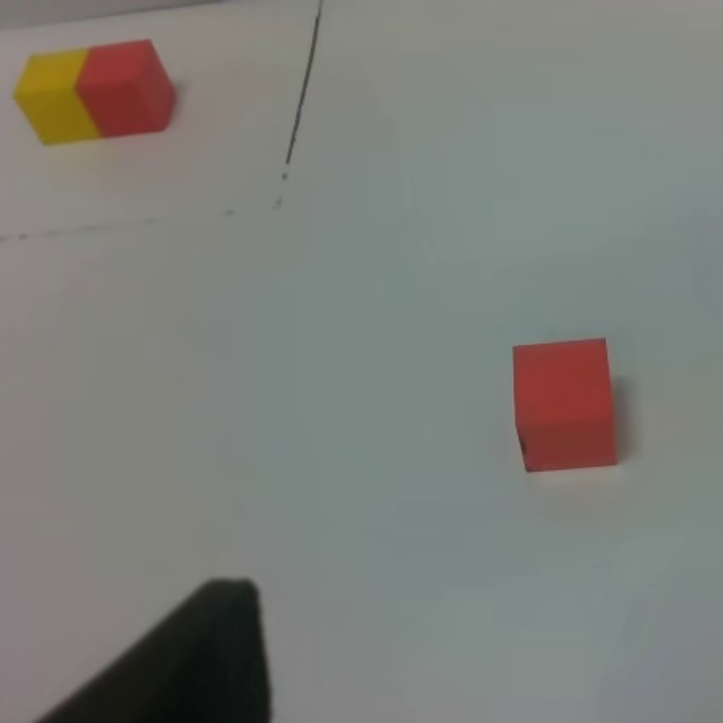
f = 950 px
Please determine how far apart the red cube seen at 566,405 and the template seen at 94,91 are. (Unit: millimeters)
About 346 mm
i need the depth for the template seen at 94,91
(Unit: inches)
About 21.1 in
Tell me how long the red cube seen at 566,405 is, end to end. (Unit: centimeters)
About 5.3 cm
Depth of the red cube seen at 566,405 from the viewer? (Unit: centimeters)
About 36.7 cm
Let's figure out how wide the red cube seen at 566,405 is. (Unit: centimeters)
About 3.8 cm
